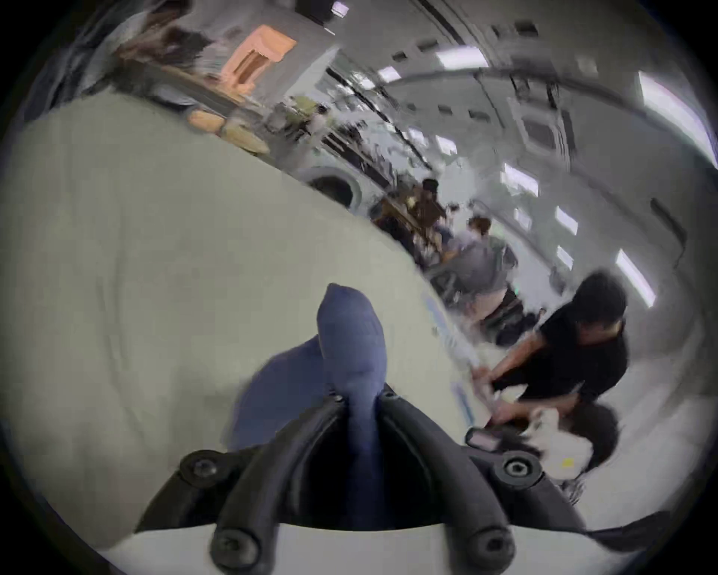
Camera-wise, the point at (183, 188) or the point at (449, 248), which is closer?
the point at (183, 188)
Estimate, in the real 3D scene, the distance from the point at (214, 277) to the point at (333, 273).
0.301 metres
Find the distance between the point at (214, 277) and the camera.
0.274 metres
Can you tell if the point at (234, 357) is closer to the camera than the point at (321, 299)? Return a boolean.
true
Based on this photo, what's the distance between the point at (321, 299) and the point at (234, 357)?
0.226 metres
